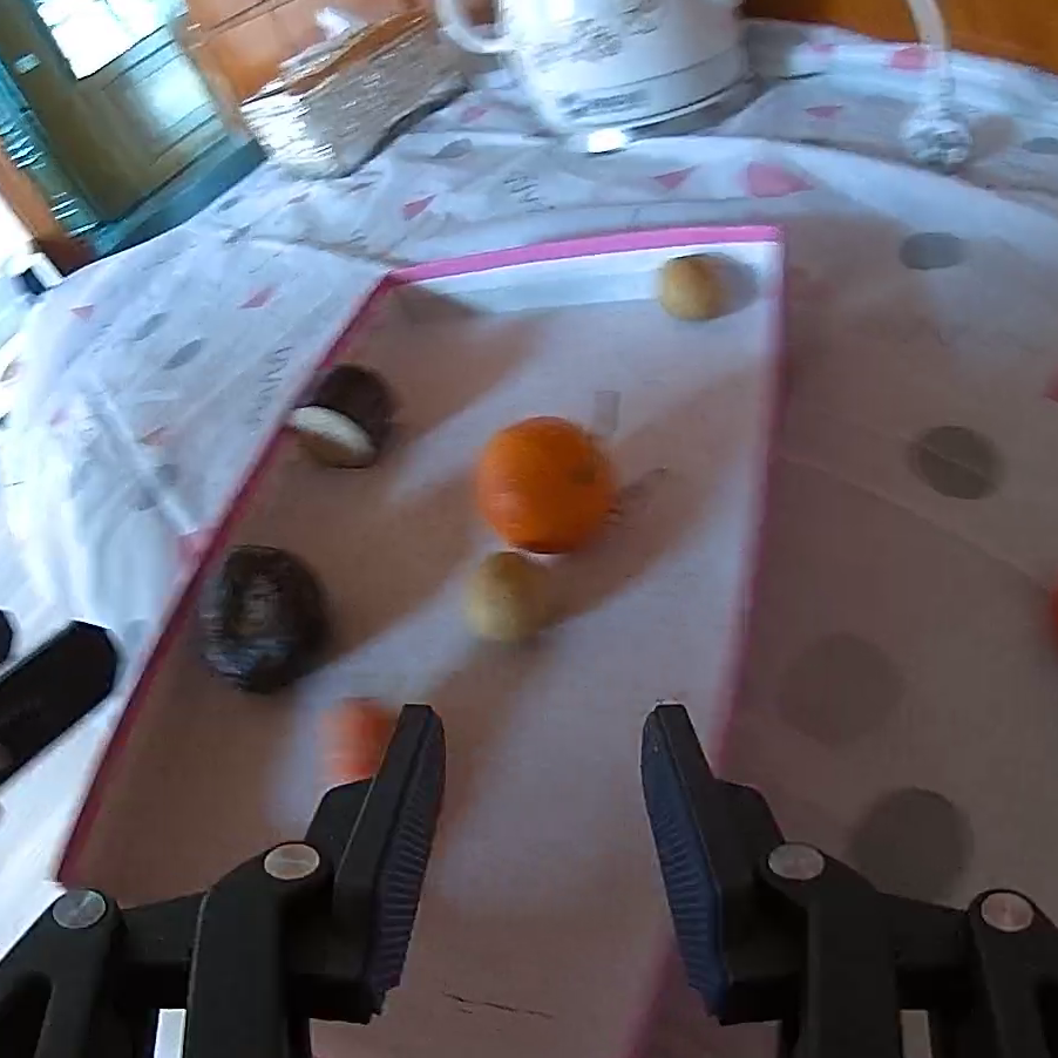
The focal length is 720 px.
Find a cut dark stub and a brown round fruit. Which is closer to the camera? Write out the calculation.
Cut dark stub: pixel (345, 420), depth ≈ 25.9 cm
Brown round fruit: pixel (508, 595), depth ≈ 19.2 cm
Comparison: 19.2 < 25.9
Closer: brown round fruit
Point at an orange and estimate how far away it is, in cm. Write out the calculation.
Location: (547, 483)
Opposite edges: (494, 435), (593, 535)
Span in the image = √((593 - 494)² + (535 - 435)²) = 141 px
Actual span ≈ 4.1 cm
Depth = focal length × actual span / span in the image = 720 × 4.1 / 141 = 20.9 cm
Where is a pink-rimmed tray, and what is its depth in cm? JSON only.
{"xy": [508, 1039], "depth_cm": 14.0}
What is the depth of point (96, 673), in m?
0.127
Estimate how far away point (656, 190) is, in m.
0.340
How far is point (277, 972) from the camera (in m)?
0.057
